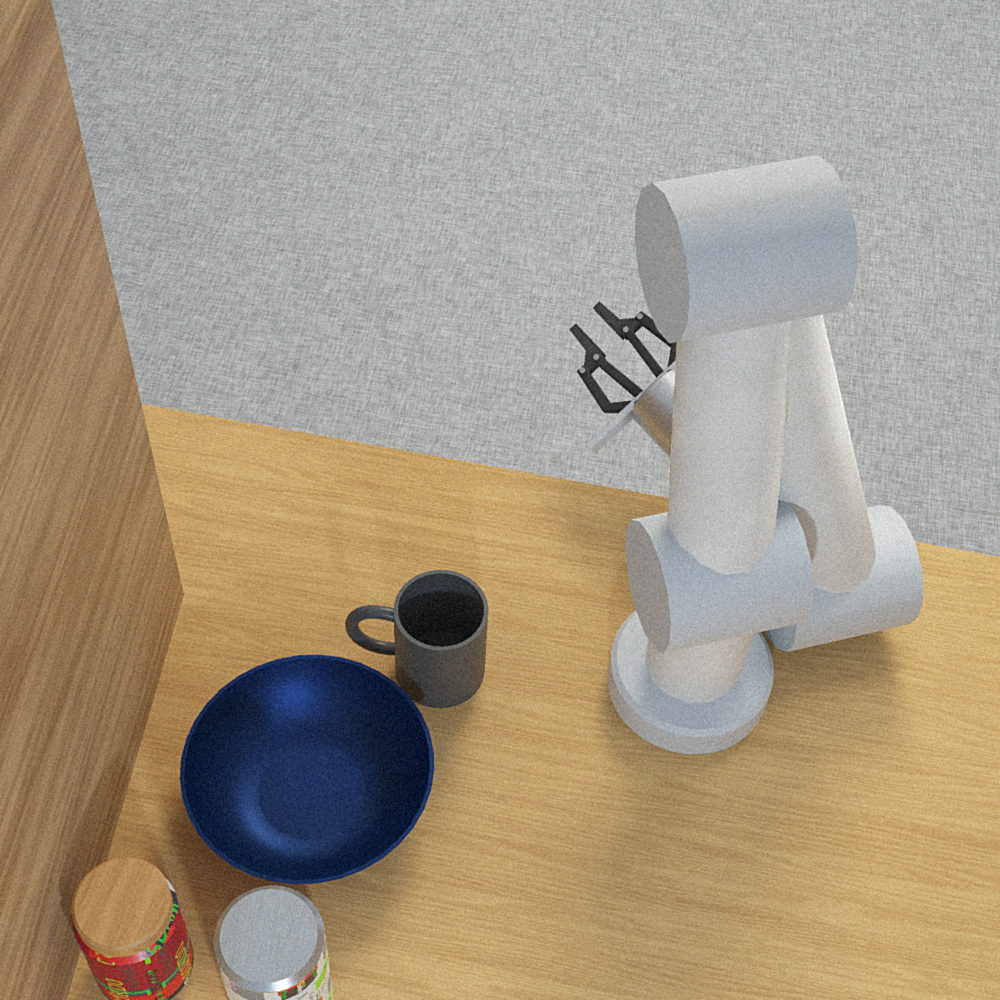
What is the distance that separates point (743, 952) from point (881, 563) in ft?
0.954

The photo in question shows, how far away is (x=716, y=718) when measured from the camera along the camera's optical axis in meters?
1.166

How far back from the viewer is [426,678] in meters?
1.169

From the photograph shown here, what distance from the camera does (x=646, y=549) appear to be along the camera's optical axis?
107.1 cm

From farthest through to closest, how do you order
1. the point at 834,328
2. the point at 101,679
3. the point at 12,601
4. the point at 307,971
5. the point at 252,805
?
the point at 834,328 → the point at 252,805 → the point at 101,679 → the point at 307,971 → the point at 12,601

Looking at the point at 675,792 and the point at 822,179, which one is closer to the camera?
the point at 822,179

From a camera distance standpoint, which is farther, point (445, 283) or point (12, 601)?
point (445, 283)

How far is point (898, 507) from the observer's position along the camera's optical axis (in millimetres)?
2291

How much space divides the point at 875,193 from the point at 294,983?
201.2cm

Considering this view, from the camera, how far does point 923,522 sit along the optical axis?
7.473ft

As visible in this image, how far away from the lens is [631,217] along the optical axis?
8.553 feet

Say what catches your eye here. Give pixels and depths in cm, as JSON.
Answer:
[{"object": "jar", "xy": [132, 931], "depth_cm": 98.3}, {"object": "can", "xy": [273, 947], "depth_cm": 96.7}]

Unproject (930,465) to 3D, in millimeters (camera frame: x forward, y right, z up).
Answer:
(2337, 617, 49)

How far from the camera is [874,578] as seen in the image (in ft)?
3.838

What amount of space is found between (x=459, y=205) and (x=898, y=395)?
753 millimetres

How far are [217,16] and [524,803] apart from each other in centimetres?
206.8

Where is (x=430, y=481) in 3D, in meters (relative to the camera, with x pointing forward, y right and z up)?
(1.323, -0.056, 0.015)

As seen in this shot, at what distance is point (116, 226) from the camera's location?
100.50 inches
